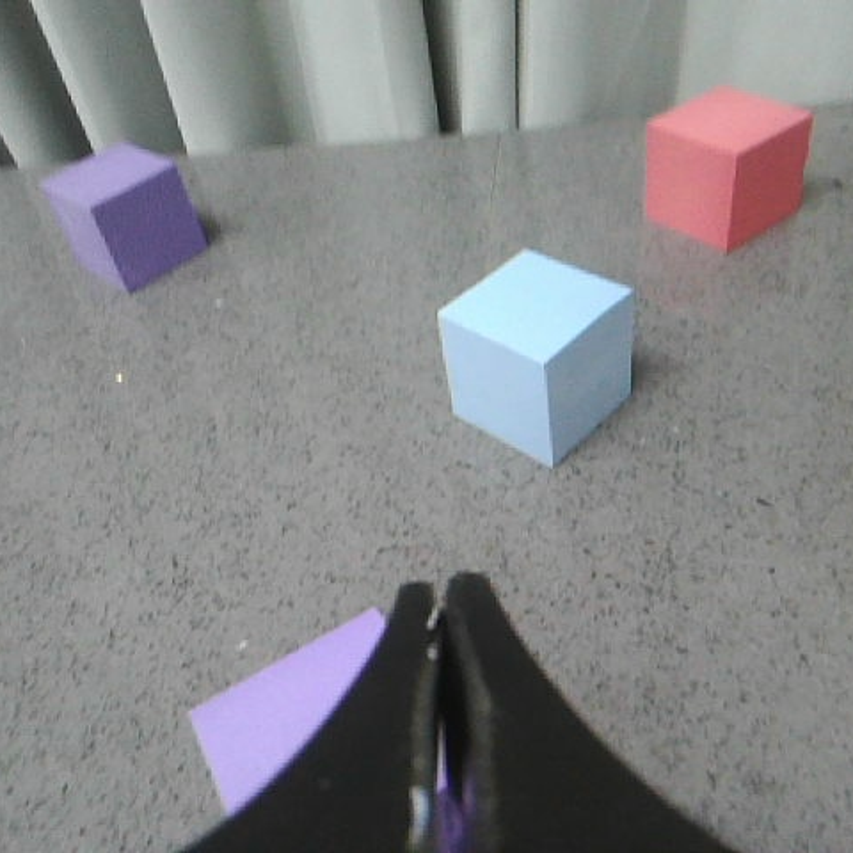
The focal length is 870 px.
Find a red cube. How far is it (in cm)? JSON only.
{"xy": [725, 155], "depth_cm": 44.8}
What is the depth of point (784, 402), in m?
0.393
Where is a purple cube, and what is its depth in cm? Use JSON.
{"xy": [121, 203], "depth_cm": 50.3}
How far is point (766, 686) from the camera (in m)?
0.297
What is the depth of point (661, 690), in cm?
30.1
